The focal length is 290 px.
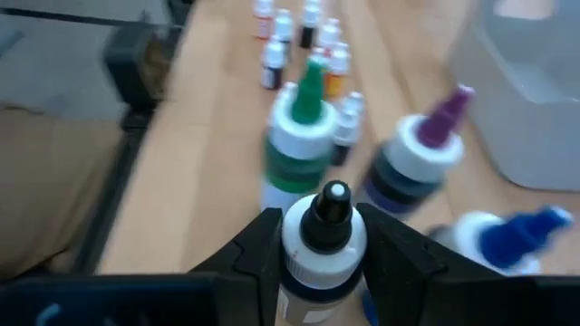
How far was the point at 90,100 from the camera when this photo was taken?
1.30 metres

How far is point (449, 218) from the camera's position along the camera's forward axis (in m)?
0.21

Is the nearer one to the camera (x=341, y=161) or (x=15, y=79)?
(x=341, y=161)

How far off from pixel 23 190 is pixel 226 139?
413 millimetres

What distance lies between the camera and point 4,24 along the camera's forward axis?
1.55 metres

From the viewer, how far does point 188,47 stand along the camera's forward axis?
298 millimetres

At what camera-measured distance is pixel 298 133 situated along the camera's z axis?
0.12 meters

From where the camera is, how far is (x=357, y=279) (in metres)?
0.10

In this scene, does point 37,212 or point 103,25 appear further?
point 103,25

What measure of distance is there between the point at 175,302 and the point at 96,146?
0.57 metres

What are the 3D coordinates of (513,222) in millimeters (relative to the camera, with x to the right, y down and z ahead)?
(64, 17, 83)

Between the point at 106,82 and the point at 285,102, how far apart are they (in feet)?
5.13

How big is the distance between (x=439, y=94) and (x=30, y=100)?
5.346ft

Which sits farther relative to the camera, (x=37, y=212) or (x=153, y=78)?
(x=37, y=212)

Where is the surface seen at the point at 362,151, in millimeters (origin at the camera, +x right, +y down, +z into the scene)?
(59, -10, 242)

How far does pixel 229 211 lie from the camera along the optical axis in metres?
0.20

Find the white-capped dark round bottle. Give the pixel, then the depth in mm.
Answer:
(323,246), 86 mm

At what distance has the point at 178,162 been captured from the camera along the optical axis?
0.21 meters
